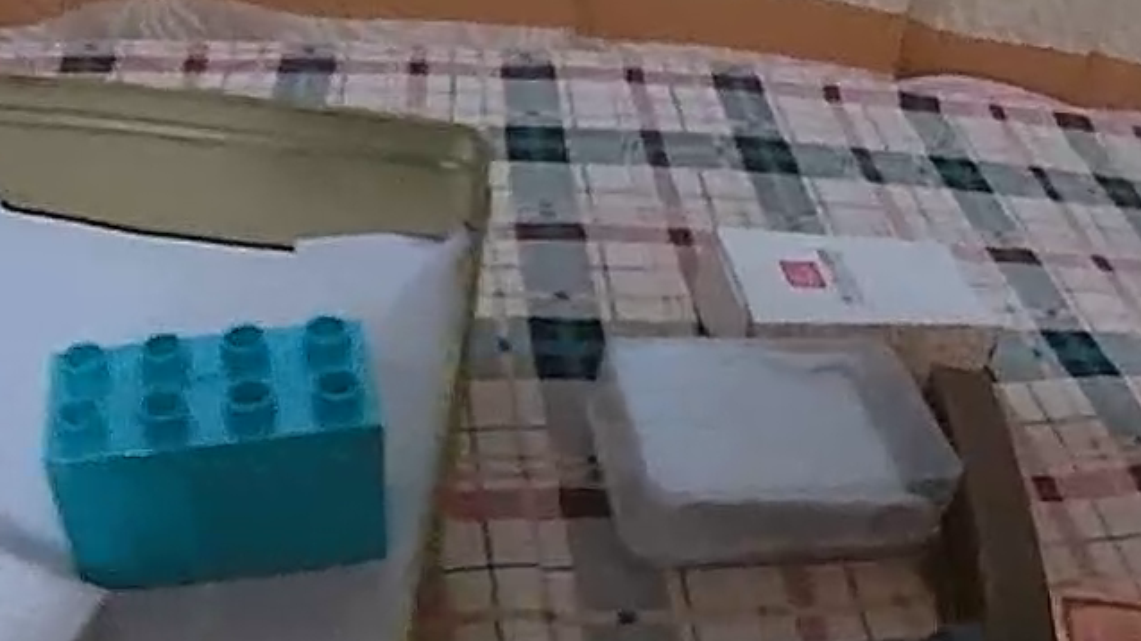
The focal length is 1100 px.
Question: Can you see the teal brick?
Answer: Yep

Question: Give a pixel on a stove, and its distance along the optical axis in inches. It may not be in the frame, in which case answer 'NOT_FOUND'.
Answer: NOT_FOUND

